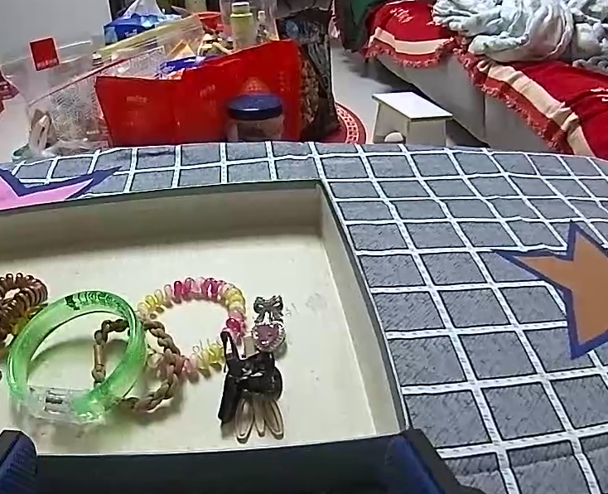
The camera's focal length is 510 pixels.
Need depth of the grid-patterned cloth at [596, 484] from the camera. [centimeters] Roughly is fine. 19 cm.
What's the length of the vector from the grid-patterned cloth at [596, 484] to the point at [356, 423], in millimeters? 122 mm.
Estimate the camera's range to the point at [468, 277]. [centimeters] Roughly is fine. 32 cm.
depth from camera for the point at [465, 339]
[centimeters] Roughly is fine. 27 cm.
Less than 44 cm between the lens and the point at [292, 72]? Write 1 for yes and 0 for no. 0
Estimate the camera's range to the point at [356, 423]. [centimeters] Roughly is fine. 22 cm.
